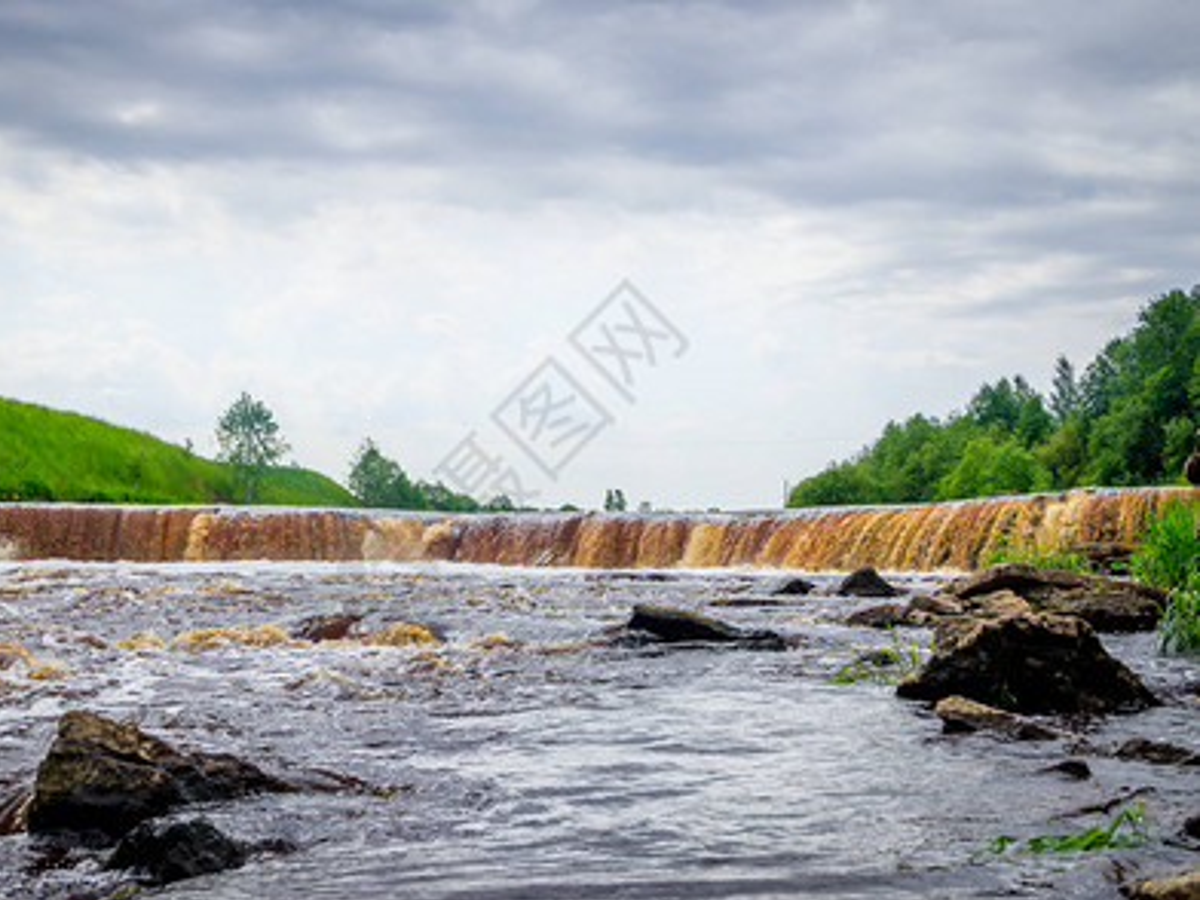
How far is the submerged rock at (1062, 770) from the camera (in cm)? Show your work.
Opposite edges: (1039, 769), (1091, 776)
Real size ≈ 27.9 cm
Size in pixels = √((1091 - 1039)² + (776 - 769)²) = 52 px
Focal length ≈ 1120 px
Depth = focal length × real size / size in pixels = 1120 × 27.9 / 52 = 600.9 cm
